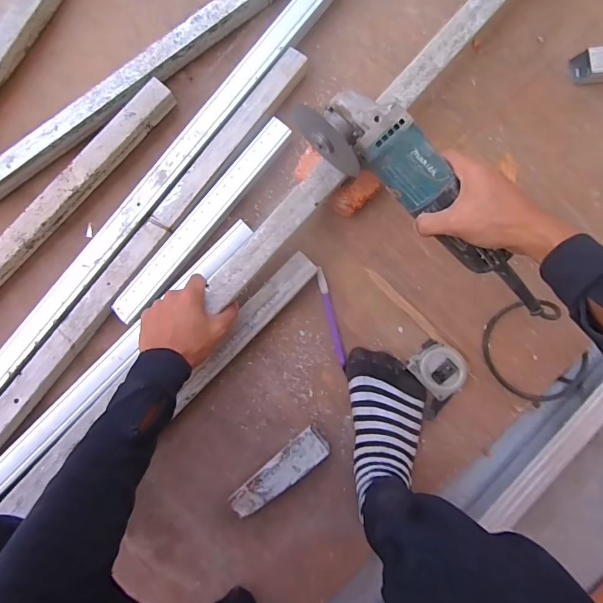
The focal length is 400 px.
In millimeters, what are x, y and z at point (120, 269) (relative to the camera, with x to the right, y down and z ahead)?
(-247, -45, 511)

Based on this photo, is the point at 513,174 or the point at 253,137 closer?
the point at 253,137

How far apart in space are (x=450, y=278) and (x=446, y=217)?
0.646 feet

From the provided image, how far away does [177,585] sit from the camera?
23.19 inches

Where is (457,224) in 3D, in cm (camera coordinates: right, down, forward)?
(14.8, -7.9, 39.5)

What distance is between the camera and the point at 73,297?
1.677 feet

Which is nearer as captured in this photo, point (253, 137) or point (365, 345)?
point (253, 137)

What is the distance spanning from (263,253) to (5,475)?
1.473ft

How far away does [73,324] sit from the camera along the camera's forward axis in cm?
51.1

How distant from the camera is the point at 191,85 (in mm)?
543

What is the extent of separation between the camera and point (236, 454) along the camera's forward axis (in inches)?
22.88

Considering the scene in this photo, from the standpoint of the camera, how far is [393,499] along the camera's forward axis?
45.4cm

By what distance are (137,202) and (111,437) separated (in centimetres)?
30.6

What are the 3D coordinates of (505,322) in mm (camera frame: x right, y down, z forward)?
(271, 20, 581)

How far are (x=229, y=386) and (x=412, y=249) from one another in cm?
32.2

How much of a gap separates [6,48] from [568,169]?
818 millimetres

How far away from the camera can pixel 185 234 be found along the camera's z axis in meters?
0.518

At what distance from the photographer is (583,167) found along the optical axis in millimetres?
582

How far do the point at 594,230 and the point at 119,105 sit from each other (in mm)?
684

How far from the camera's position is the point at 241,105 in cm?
51.0
